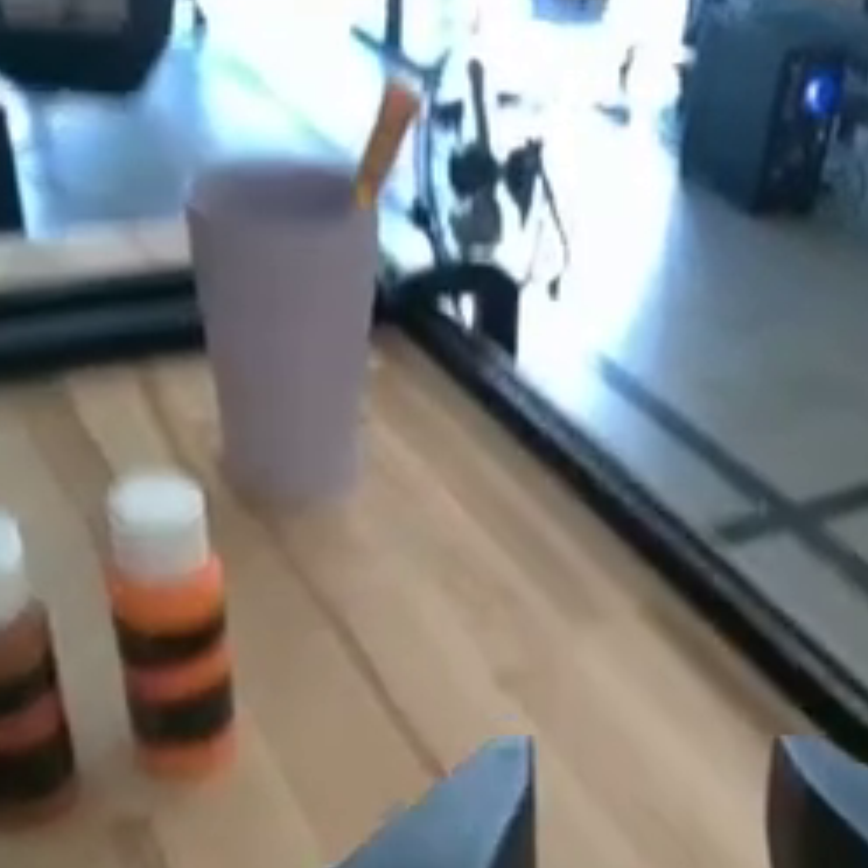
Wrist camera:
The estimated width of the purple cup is 2.6 inches.
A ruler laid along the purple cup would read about 5.7 inches.
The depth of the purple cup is 16.9 inches.
